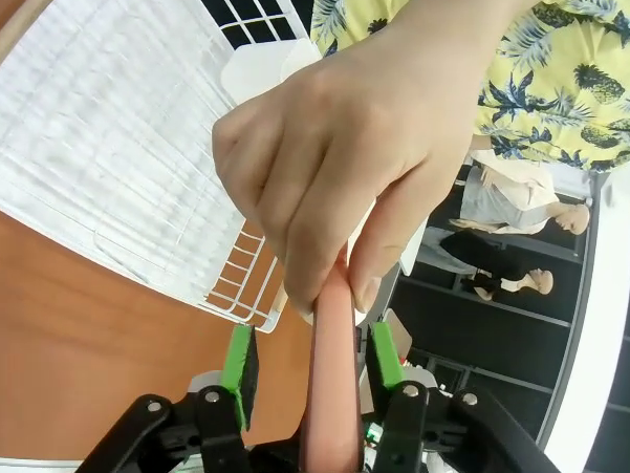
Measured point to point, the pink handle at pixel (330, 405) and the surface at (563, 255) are 5.20 m apart.
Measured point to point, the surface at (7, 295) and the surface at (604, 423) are 5.38 m apart.
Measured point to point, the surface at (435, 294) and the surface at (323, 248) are 4.88 m apart.
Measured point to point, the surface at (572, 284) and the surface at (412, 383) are 5.16 m apart.
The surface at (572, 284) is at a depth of 4.06 m.
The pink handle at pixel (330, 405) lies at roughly 0.11 m from the camera.
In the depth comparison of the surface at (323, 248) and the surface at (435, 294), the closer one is the surface at (323, 248).
